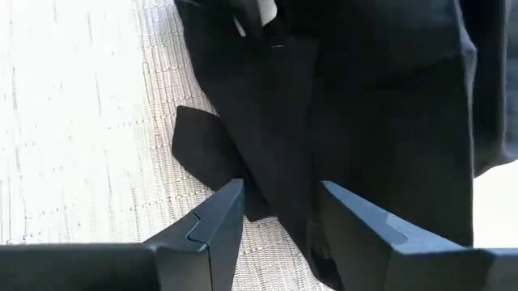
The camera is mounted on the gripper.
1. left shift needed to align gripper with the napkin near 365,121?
No
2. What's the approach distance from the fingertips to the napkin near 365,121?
~55 mm
